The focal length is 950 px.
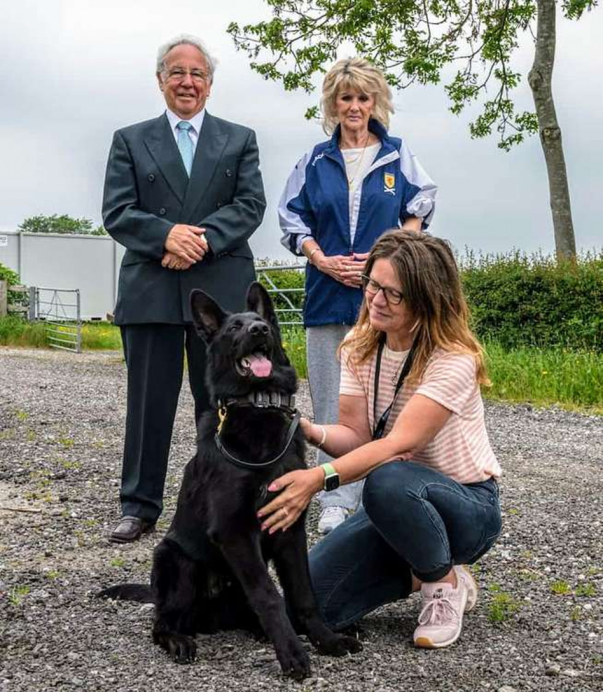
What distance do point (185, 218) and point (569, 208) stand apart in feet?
42.2

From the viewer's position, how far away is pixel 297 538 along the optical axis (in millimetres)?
3236

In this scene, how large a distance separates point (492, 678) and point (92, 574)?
6.50 ft

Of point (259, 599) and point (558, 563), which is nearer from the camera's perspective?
point (259, 599)

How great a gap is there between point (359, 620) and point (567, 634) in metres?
0.77

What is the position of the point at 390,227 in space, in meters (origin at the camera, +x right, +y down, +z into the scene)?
(0.47, -0.62, 5.01)

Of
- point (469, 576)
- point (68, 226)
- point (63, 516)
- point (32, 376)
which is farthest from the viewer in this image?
point (68, 226)

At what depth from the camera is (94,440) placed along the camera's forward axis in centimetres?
809

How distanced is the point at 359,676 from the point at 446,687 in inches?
11.0

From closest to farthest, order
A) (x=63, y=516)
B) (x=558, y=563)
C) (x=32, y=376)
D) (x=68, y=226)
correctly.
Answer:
1. (x=558, y=563)
2. (x=63, y=516)
3. (x=32, y=376)
4. (x=68, y=226)

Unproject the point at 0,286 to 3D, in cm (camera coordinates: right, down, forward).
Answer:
(-716, -142, 2270)

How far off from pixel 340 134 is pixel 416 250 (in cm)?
188

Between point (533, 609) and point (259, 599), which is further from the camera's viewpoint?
point (533, 609)

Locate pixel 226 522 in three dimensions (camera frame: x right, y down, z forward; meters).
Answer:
(-0.24, 0.57, 3.09)

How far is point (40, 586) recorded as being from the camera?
4.14m

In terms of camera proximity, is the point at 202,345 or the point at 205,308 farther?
the point at 202,345

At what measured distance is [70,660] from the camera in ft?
10.7

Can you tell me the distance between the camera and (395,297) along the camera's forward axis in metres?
3.46

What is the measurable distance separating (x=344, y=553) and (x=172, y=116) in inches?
99.0

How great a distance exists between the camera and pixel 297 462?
3299 mm

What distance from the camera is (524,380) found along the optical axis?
440 inches

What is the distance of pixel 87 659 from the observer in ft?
10.7

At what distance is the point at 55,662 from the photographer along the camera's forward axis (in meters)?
3.25
